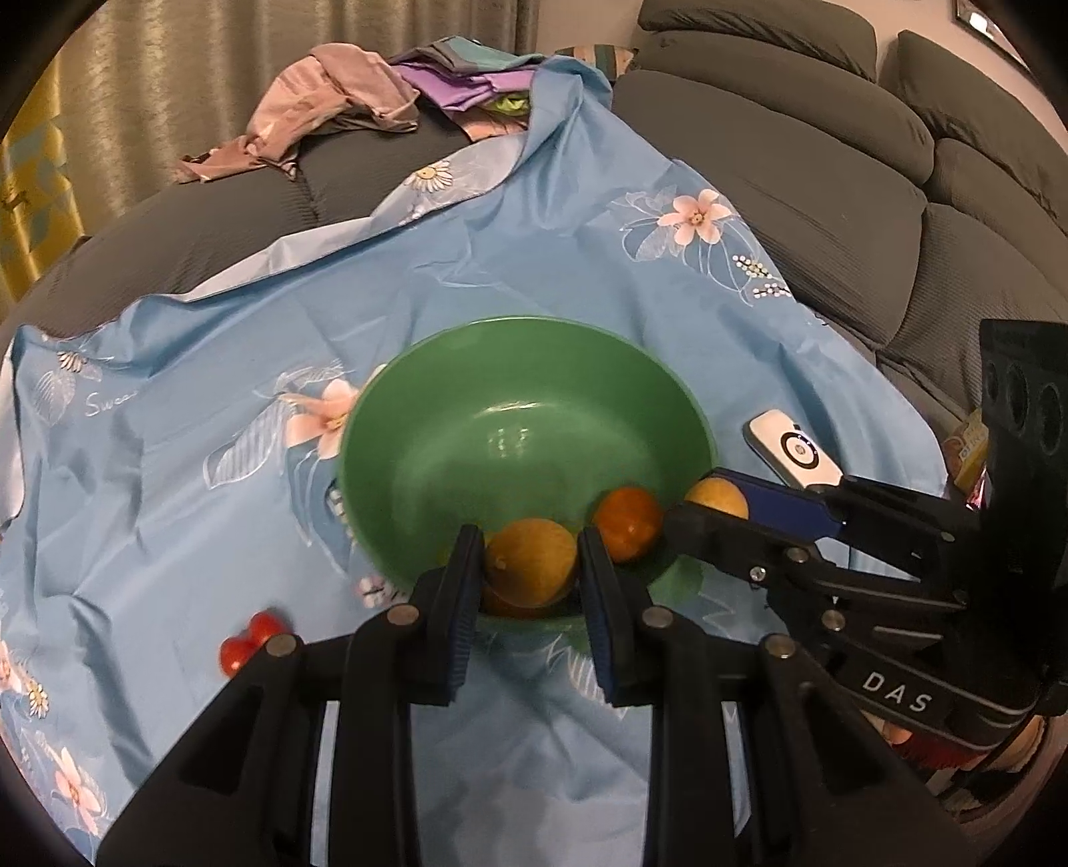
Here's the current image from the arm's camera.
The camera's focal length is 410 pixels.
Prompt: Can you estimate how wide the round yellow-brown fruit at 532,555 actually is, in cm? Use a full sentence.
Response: The round yellow-brown fruit at 532,555 is approximately 2.4 centimeters in width.

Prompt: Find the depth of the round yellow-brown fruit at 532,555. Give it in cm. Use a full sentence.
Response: The camera is separated from the round yellow-brown fruit at 532,555 by 10.5 centimeters.

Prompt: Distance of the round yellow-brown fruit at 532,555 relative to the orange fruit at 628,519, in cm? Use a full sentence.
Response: The 3D distance between the orange fruit at 628,519 and the round yellow-brown fruit at 532,555 comes to 13.0 centimeters.

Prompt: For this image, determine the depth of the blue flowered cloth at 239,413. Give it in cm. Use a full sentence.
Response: The blue flowered cloth at 239,413 sits 30.8 centimeters from the camera.

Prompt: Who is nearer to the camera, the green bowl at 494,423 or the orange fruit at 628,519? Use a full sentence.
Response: Of the two, the green bowl at 494,423 and the orange fruit at 628,519, the one nearest the camera is the orange fruit.

